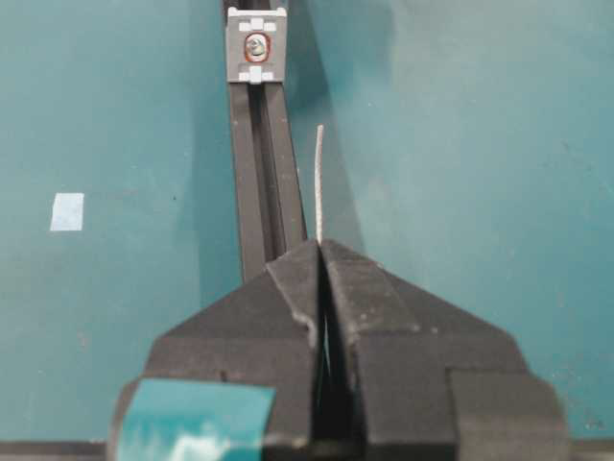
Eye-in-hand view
Estimate, in the real 3D scene, the distance from the point at [252, 73] to the point at [161, 416]. In mm, please. No need to be exact.
Answer: 164
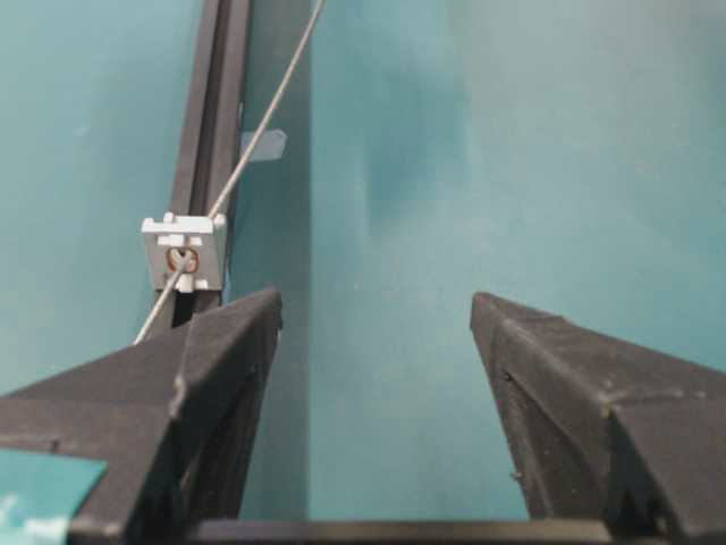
Estimate, in the real 3D scene, the distance from the point at [716, 404] to the point at [300, 352]. In mm, please. No need to be exact.
Answer: 182
